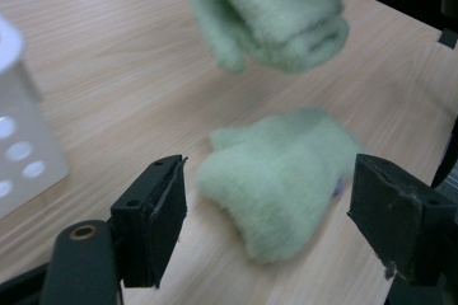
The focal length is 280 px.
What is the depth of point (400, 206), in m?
0.07
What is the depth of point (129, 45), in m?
0.24
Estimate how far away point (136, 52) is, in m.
0.23
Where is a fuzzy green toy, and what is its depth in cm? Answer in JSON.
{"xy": [275, 168], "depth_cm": 15.0}
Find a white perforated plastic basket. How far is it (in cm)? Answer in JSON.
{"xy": [22, 162], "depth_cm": 12.3}
